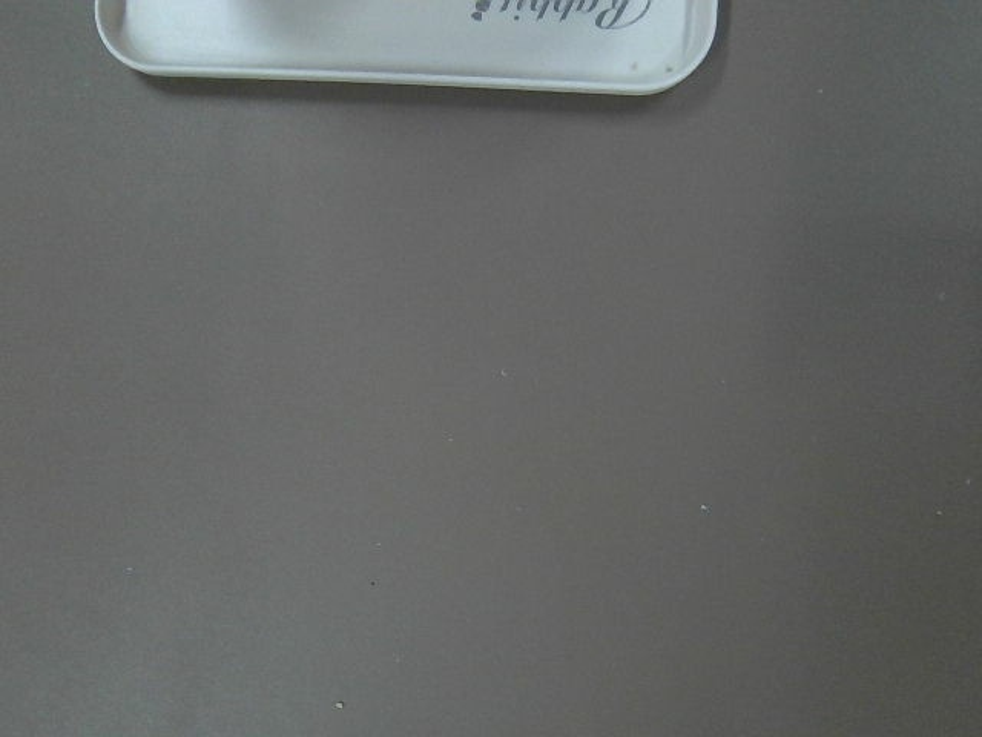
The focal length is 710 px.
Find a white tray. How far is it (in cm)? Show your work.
Pixel: (622, 46)
Edges: (108, 46), (709, 46)
Apparent size = 709 - 108 = 601 px
True size ≈ 32.5 cm
Distance = focal length · true size / apparent size = 710 · 32.5 / 601 = 38.4 cm
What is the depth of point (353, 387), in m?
0.378
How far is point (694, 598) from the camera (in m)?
0.348
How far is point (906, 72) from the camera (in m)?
0.348
